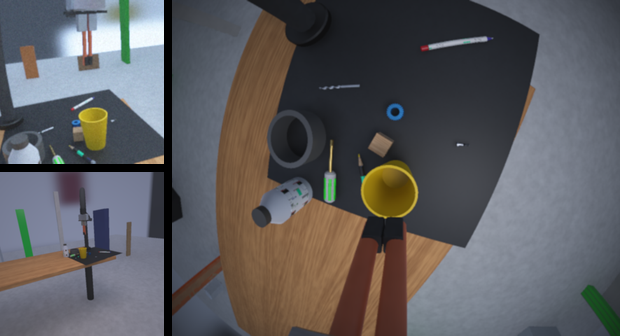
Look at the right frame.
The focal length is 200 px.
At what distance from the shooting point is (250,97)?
32.2 centimetres

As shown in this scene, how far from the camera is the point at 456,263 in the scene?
111.9cm

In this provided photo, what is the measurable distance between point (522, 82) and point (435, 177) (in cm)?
22.6

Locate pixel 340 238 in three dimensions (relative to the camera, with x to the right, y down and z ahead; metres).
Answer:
(-0.110, 0.139, 0.369)

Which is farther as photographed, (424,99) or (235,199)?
(235,199)

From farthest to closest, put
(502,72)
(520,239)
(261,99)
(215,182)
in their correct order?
(215,182), (520,239), (261,99), (502,72)

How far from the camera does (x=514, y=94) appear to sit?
10.98 inches

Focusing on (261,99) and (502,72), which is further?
(261,99)

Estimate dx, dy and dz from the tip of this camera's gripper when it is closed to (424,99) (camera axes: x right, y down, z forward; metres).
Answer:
(0.049, -0.142, 0.176)

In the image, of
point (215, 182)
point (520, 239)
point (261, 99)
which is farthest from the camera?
point (215, 182)

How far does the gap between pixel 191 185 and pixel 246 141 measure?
1.97 m

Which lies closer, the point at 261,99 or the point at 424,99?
the point at 424,99

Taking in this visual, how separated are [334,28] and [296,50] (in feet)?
0.27

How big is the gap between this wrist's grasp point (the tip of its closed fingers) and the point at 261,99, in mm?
370

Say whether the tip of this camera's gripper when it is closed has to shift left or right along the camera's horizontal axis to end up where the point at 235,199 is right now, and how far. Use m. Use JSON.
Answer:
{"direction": "left", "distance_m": 0.393}

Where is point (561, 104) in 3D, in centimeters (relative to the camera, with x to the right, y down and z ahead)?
(95.6, -36.6, 84.1)

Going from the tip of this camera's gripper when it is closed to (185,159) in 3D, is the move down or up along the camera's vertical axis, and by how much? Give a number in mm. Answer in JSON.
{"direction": "up", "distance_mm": 115}

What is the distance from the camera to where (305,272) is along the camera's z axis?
0.41m

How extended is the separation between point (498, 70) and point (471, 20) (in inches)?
3.92

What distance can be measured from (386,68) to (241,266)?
0.68 meters

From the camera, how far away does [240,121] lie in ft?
1.10

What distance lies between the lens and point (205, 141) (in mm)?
1121

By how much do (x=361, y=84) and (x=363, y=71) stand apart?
0.071 feet

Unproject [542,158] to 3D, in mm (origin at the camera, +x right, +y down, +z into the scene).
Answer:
(829, -57, 924)

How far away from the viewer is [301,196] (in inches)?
12.38

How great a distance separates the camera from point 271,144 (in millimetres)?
288

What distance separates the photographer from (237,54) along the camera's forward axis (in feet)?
3.09
